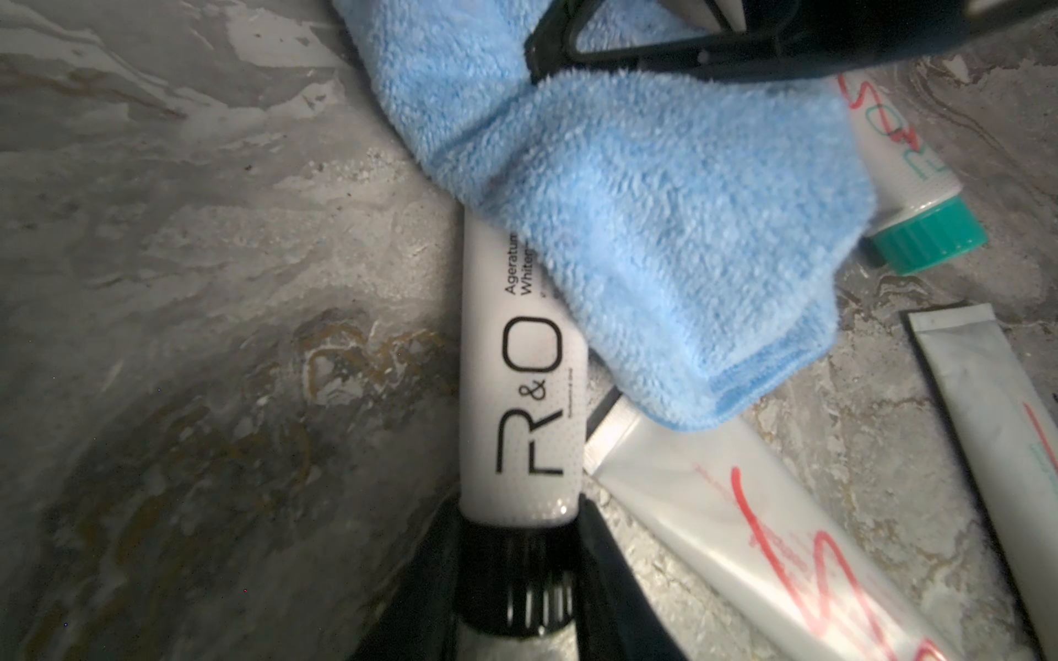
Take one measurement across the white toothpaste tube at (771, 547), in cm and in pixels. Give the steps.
True size ≈ 4.2 cm
Edge pixels: (726, 597), (814, 501)
Apparent size = √((814 - 726)² + (597 - 501)²) = 130 px
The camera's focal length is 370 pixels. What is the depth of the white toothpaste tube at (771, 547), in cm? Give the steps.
Depth = focal length · true size / apparent size = 370 · 4.2 / 130 = 12.0 cm
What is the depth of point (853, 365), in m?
0.15
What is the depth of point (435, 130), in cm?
10.8
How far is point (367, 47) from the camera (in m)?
0.11
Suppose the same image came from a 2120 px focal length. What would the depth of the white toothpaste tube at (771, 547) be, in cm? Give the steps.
Depth = focal length · true size / apparent size = 2120 · 4.2 / 130 = 68.5 cm
